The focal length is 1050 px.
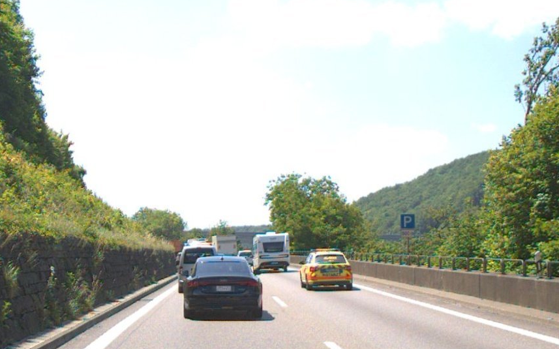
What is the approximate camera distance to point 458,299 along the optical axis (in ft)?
100

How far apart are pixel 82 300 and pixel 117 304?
160 inches

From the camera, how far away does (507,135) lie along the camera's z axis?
42337 mm

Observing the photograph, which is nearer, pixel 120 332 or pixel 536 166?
pixel 120 332

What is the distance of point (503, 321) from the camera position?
23588 mm

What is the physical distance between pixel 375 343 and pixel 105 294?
1301cm

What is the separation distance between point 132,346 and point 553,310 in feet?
36.0

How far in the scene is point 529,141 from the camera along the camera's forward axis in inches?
1539

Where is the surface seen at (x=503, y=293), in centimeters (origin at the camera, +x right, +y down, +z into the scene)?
(595, 303, 2839)

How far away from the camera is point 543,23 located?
169 feet

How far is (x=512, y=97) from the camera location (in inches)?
1993

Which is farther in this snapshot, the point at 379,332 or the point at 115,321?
the point at 115,321

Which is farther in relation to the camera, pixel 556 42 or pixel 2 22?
pixel 2 22

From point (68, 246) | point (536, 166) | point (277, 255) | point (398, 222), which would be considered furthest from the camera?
point (277, 255)

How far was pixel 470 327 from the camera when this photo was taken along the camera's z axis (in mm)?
21958

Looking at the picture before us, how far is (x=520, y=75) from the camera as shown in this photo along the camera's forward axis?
5149 centimetres

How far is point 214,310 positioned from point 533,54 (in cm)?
3309

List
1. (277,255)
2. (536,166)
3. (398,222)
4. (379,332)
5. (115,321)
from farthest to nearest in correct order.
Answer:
(277,255) > (398,222) > (536,166) > (115,321) > (379,332)

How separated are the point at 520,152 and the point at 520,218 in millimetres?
2767

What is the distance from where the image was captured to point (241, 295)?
23.6 metres

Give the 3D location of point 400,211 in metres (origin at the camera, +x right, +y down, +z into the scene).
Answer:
(5.00, 1.49, 44.22)

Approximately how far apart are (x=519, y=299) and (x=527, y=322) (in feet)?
12.1

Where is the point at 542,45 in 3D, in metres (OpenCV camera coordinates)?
(12.79, -5.93, 52.89)
